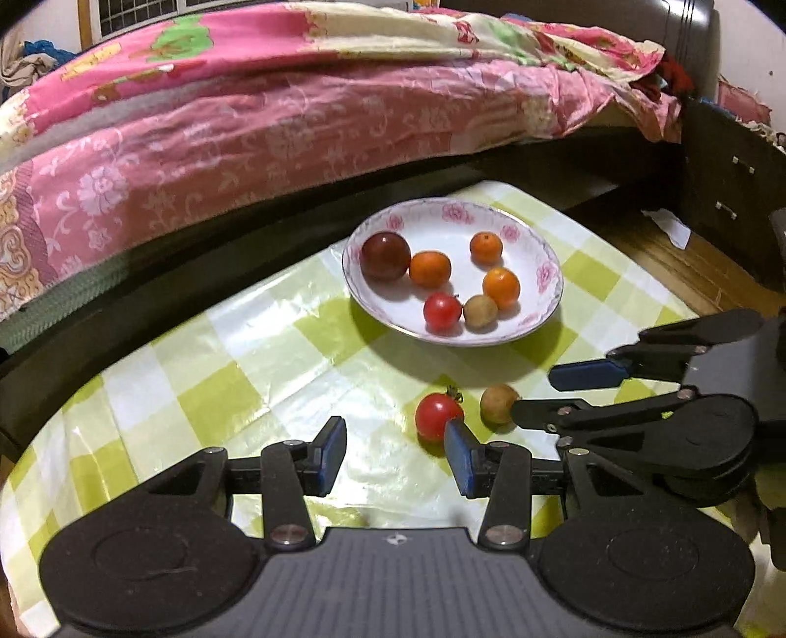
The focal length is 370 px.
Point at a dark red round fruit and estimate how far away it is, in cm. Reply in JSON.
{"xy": [386, 255], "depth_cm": 28.6}
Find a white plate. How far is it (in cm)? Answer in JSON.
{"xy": [443, 225], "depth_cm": 35.4}
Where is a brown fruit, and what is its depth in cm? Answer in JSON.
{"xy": [497, 399], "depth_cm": 22.9}
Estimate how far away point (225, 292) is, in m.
0.305
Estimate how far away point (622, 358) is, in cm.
18.0
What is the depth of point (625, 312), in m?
0.302
